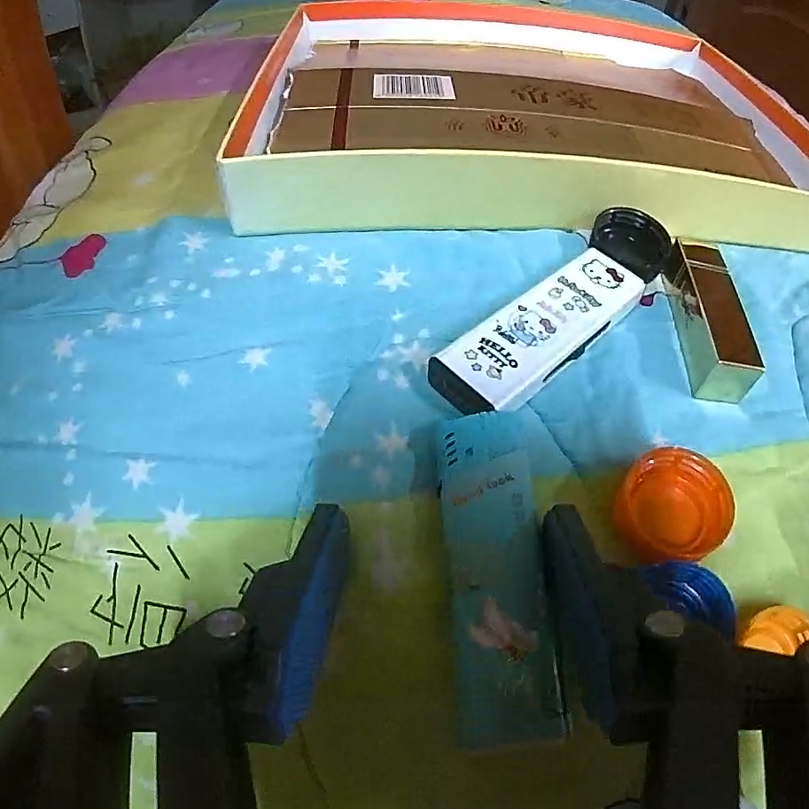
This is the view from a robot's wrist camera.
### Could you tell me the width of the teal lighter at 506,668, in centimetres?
2.0 cm

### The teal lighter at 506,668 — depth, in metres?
0.098 m

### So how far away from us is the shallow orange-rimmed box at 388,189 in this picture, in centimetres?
17.7 cm

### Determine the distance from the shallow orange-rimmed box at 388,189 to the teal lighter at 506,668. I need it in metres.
0.149 m

